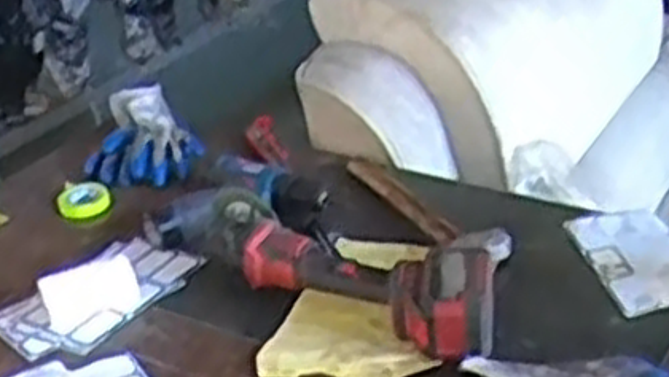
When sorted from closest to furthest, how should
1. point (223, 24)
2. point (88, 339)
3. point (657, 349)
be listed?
1. point (657, 349)
2. point (88, 339)
3. point (223, 24)

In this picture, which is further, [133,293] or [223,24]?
[223,24]

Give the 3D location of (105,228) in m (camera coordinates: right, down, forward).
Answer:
(-0.304, 0.055, 1.516)

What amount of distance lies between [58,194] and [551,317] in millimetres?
742

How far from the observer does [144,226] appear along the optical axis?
1393 millimetres

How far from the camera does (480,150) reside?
1.649 meters

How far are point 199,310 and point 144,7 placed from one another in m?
1.504

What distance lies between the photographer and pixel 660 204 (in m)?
2.089

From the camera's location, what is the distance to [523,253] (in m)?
1.268

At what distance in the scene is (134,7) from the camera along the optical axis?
2.651m

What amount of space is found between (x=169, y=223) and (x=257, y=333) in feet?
0.741

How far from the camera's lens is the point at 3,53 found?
2.443 m

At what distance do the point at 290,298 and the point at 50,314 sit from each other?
0.907ft

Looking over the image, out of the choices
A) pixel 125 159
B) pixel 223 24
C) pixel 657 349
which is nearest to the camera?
pixel 657 349

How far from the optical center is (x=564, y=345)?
1.112 m

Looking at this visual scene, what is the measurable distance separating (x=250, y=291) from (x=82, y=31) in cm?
133.2

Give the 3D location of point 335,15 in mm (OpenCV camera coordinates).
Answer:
(3, -261, 1718)

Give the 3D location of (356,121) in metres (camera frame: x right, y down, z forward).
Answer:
(0.031, -0.093, 1.585)

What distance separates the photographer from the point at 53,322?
1294 millimetres

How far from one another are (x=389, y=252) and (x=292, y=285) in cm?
11.9

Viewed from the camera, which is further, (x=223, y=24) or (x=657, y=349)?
(x=223, y=24)

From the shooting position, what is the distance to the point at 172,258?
137.9 centimetres

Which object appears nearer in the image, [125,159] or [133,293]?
[133,293]
